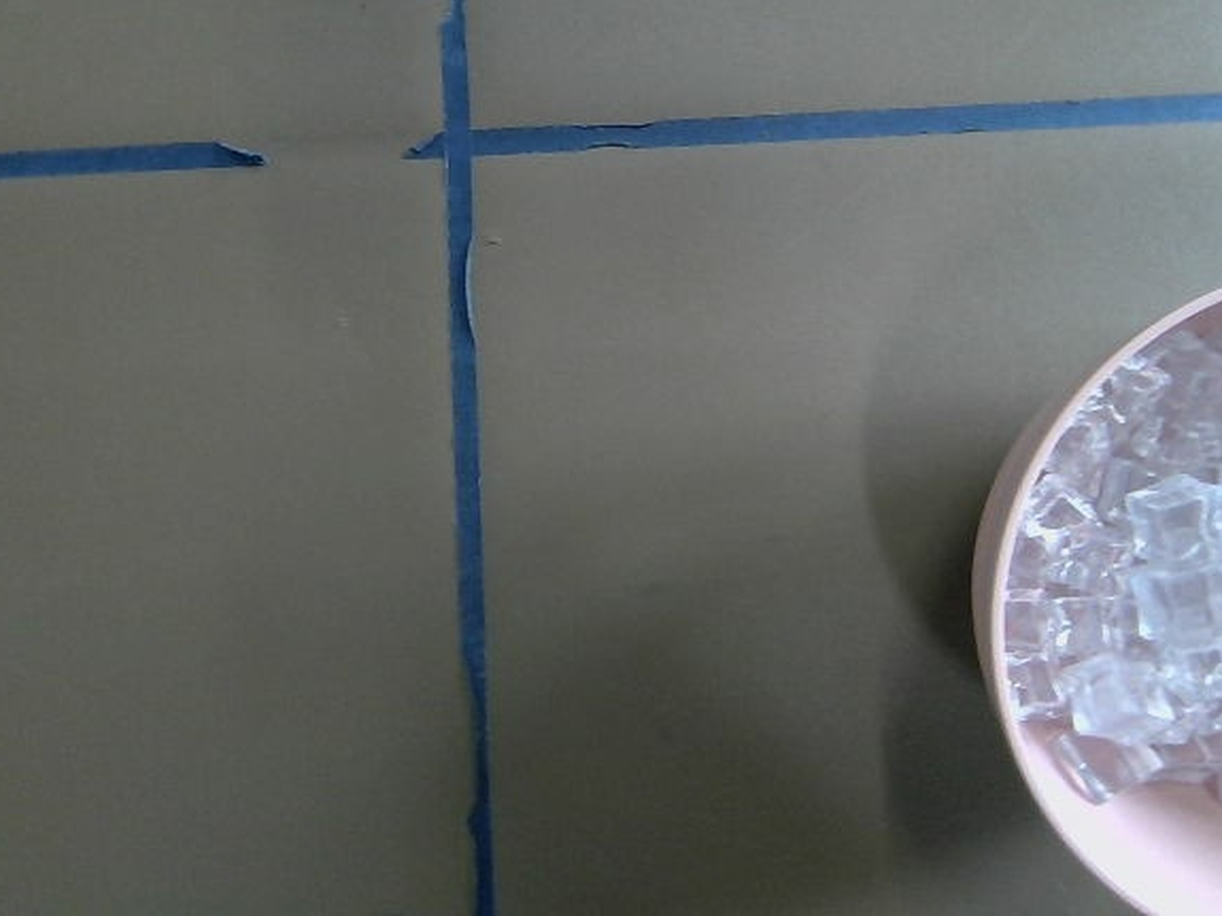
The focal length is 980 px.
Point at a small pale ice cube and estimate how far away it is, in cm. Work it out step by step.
Position in the image: (1176, 513)
Opposite edges: (1177, 475), (1177, 564)
Apparent size = 564 - 475 = 89 px
True size ≈ 2.9 cm
Distance = focal length × true size / apparent size = 980 × 2.9 / 89 = 31.9 cm
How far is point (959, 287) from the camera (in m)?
0.370
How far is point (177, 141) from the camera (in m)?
0.373
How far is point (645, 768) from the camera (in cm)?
37.8
